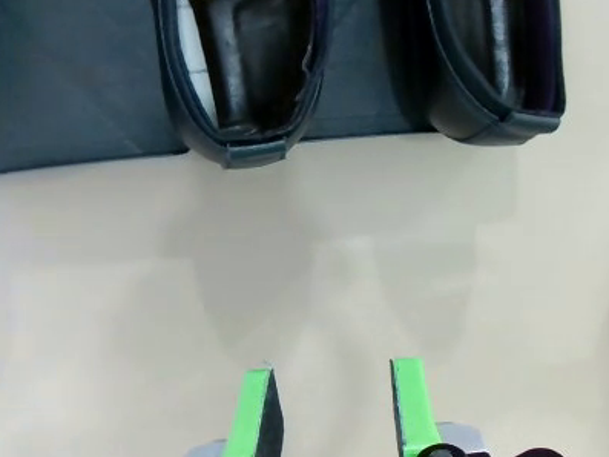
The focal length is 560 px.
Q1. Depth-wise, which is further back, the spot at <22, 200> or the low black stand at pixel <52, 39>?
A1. The spot at <22, 200>.

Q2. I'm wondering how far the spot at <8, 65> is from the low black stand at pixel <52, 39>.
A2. 3.1 centimeters.

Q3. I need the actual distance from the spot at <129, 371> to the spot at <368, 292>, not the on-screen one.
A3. 17.7 centimeters.

